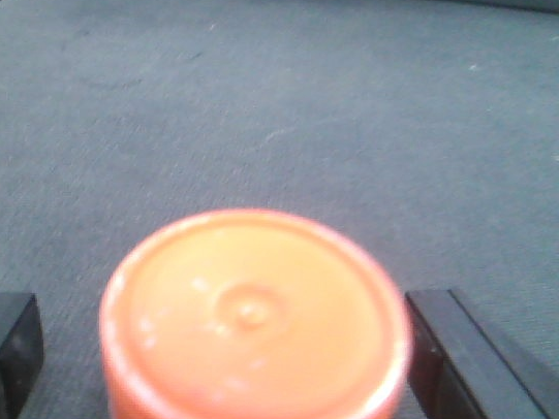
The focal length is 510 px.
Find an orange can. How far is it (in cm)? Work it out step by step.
Location: (254, 330)
Edge pixels: (99, 328), (409, 328)
Size in pixels = 409 - 99 = 310 px
Physical size ≈ 5.2 cm
Distance from the camera = focal length · physical size / size in pixels = 510 · 5.2 / 310 = 8.6 cm
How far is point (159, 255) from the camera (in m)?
0.092
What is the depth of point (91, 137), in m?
0.247
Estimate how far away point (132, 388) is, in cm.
7.3
